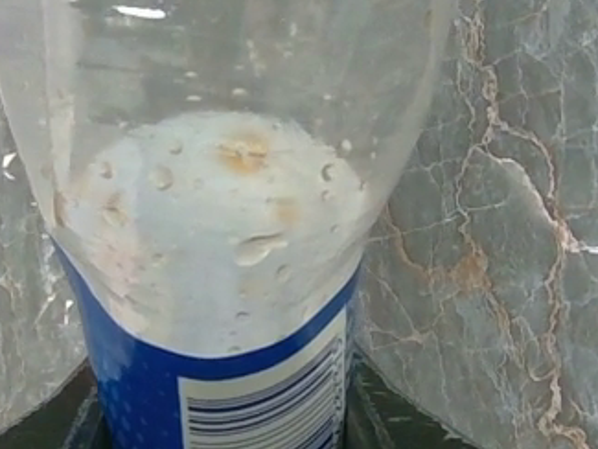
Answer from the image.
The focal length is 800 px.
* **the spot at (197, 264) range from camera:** 8.7 centimeters.
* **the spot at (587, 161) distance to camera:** 21.7 centimeters.
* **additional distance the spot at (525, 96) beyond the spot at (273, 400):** 13.5 centimeters.
